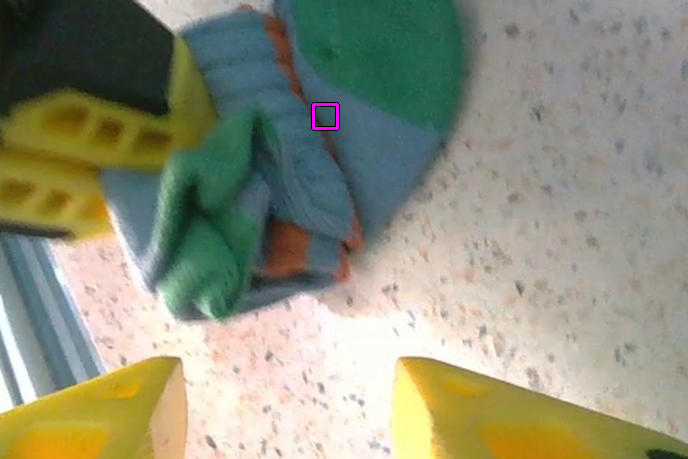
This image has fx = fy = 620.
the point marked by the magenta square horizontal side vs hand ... Right.
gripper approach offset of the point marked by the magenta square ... 3.6 inches.
